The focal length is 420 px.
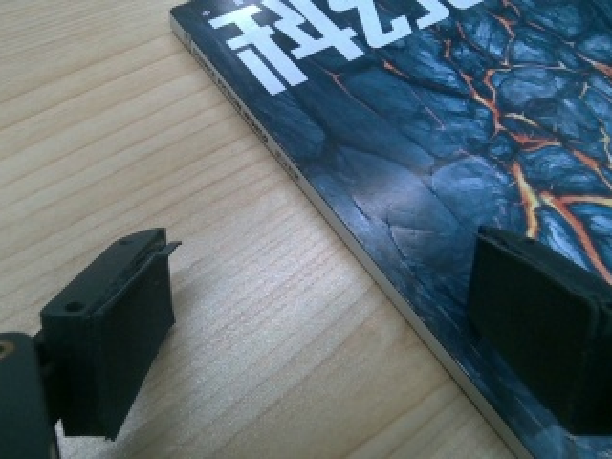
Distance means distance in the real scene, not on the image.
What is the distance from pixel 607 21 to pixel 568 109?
5.5cm

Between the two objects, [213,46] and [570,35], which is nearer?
[213,46]

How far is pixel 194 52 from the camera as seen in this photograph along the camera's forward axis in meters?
0.145

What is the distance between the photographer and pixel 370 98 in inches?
5.40

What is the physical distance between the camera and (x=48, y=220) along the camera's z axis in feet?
0.378

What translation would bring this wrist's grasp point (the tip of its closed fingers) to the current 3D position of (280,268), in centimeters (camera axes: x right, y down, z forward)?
(-0.9, 0.4, 0.5)

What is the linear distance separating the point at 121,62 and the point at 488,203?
132 mm

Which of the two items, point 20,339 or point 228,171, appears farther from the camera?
point 228,171

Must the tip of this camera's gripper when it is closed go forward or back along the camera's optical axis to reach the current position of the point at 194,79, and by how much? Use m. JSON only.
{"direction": "forward", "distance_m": 0.032}

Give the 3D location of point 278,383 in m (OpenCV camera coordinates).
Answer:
(-0.007, 0.039, 0.105)

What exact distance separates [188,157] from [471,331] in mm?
97

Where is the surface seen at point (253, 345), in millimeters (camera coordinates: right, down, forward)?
(-14, 30, 108)

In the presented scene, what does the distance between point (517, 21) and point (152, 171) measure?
0.148m

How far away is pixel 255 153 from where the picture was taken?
0.135 metres

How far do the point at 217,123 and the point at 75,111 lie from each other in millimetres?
47

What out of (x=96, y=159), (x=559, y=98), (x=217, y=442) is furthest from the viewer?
(x=559, y=98)

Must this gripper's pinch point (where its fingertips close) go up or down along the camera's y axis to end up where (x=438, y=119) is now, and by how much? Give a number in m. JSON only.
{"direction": "up", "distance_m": 0.043}

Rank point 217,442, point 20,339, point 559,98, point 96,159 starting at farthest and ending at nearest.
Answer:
point 559,98
point 96,159
point 217,442
point 20,339

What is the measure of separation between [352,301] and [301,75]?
7.6 centimetres

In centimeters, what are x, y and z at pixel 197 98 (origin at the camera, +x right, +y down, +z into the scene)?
(-3.8, -4.6, 14.2)

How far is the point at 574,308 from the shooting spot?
0.067m

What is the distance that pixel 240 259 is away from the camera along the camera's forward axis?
11.8 centimetres

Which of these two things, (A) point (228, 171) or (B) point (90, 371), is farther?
(A) point (228, 171)

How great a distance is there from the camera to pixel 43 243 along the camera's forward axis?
4.41 inches

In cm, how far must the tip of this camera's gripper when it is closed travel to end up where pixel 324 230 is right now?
1.5

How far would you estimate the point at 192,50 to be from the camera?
0.477 feet

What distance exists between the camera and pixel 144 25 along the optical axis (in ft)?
0.506
